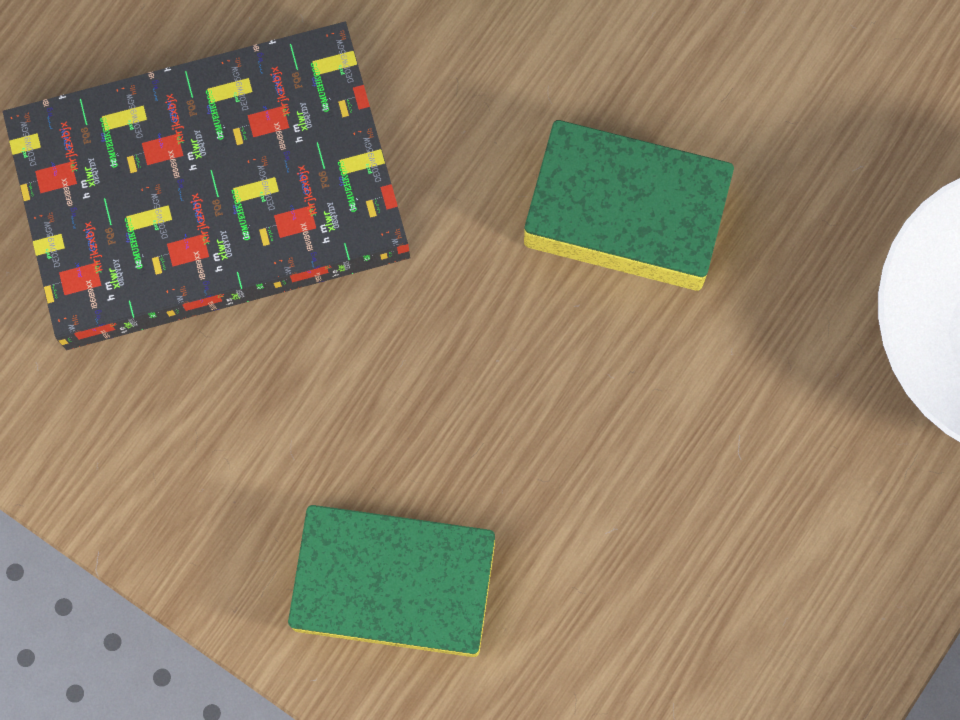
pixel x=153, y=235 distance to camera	117 cm
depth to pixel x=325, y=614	112 cm
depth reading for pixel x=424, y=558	113 cm
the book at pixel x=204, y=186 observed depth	118 cm
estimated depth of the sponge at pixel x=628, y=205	117 cm
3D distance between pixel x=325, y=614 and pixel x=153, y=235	25 cm
